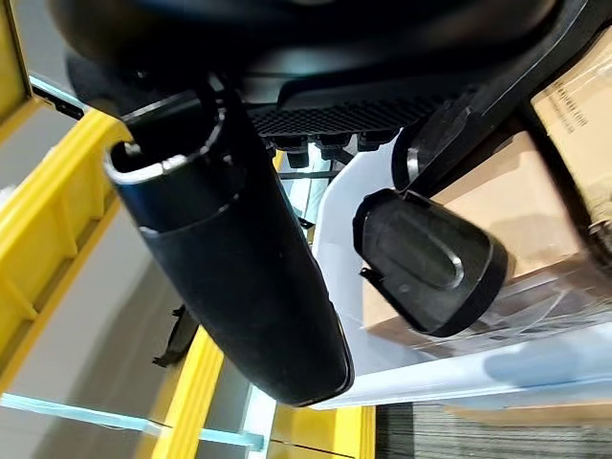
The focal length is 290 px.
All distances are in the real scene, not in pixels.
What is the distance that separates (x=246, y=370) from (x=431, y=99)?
0.078 meters

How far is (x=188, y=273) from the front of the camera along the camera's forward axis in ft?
0.186

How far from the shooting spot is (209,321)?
64 mm

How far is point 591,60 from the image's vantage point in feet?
0.813

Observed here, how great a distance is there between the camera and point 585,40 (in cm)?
24.6

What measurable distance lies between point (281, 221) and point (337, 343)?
0.041m

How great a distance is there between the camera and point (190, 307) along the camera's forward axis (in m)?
0.062

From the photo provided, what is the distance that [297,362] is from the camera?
0.073m

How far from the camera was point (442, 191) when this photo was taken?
36.2 cm

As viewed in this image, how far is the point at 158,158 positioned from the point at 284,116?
1.17 inches

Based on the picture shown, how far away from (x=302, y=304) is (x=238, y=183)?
0.103 feet

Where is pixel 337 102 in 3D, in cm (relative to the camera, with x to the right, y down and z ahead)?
(0.7, -2.9, 6.1)

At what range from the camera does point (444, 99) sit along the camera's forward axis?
6.2 cm

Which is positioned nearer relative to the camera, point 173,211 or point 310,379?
point 173,211

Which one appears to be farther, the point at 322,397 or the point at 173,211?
the point at 322,397

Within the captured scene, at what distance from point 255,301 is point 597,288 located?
0.989 ft

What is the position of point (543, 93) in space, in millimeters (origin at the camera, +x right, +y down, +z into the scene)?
(228, -139, 274)

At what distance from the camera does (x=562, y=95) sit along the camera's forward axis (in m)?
0.261

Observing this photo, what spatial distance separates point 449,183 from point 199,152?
0.371m

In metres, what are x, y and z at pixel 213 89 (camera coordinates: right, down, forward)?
(-0.016, -0.026, 0.051)

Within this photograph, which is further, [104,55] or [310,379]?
[310,379]
